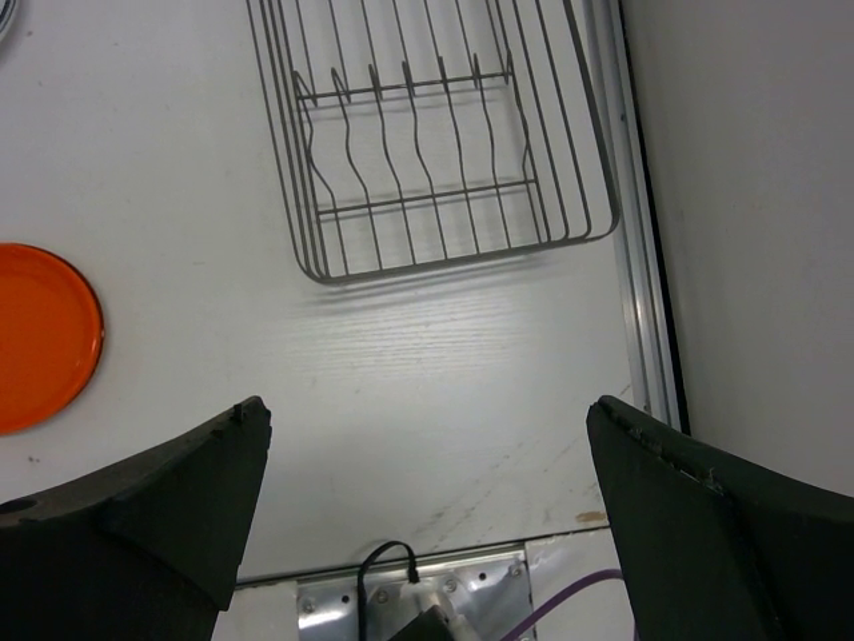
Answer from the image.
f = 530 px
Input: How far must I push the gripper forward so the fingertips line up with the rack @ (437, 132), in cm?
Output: 38.2
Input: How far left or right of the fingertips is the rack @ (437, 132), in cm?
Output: 1.7 to the right
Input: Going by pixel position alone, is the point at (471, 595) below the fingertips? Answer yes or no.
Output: Yes.
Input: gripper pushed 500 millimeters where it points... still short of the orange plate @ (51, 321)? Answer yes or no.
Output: No.
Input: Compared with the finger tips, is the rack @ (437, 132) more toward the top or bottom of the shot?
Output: Top.
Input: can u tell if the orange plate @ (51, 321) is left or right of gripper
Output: left
